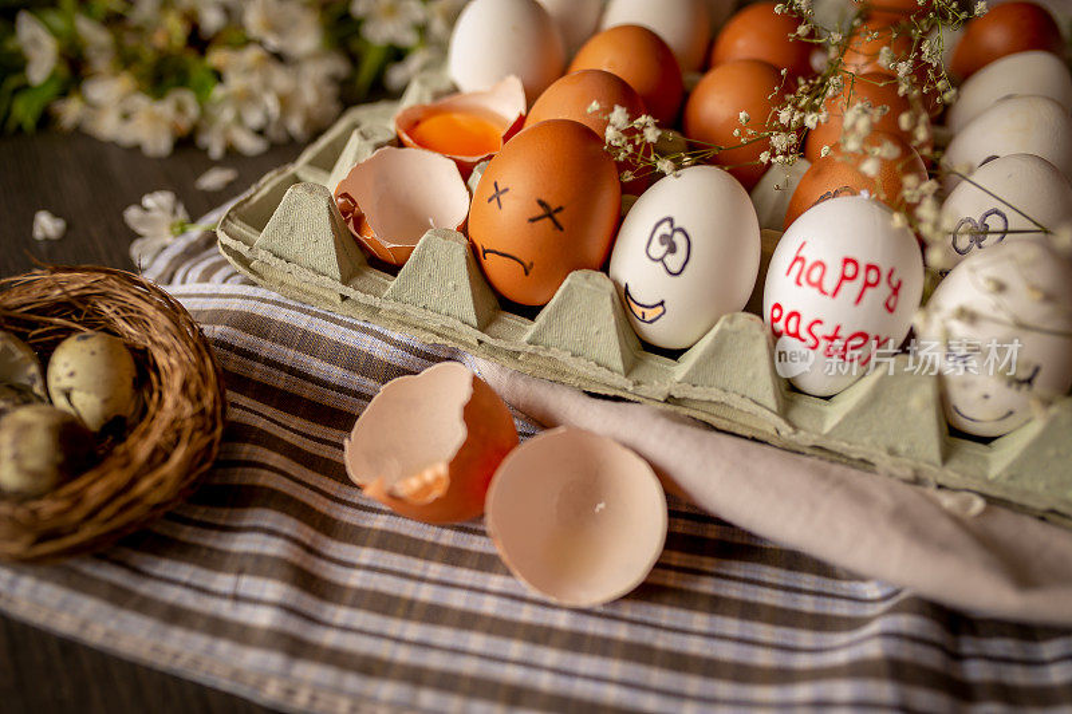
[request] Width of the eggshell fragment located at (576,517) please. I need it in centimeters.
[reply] 4.6cm
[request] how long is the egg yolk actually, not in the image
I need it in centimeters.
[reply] 3.2cm
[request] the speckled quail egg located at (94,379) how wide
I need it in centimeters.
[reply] 2.5cm
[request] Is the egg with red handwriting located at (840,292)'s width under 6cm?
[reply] yes
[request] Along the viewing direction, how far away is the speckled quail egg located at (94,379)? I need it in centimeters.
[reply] 28.1cm
